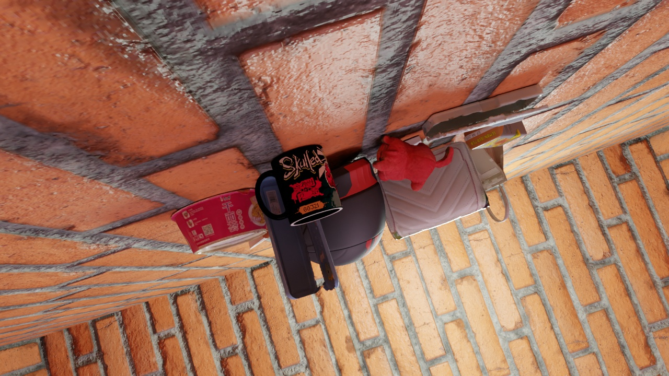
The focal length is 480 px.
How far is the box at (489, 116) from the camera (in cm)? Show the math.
Opposite edges: (422, 128), (541, 93)
Actual size ~ 20.5 cm
Size in the image = sqrt((541 - 422)**2 + (128 - 93)**2) = 124 px
Depth = focal length * actual size / size in the image = 480 * 20.5 / 124 = 79.4 cm
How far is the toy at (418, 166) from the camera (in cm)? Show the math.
Opposite edges: (377, 151), (449, 163)
Actual size ~ 12.1 cm
Size in the image = sqrt((449 - 377)**2 + (163 - 151)**2) = 73 px
Depth = focal length * actual size / size in the image = 480 * 12.1 / 73 = 79.6 cm
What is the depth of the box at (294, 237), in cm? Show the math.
Opposite edges: (269, 170), (304, 296)
Actual size ~ 21.1 cm
Size in the image = sqrt((304 - 269)**2 + (296 - 170)**2) = 131 px
Depth = focal length * actual size / size in the image = 480 * 21.1 / 131 = 77.3 cm
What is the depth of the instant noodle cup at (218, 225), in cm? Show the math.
Opposite edges: (182, 233), (260, 209)
Actual size ~ 15.0 cm
Size in the image = sqrt((260 - 182)**2 + (233 - 209)**2) = 82 px
Depth = focal length * actual size / size in the image = 480 * 15.0 / 82 = 87.8 cm
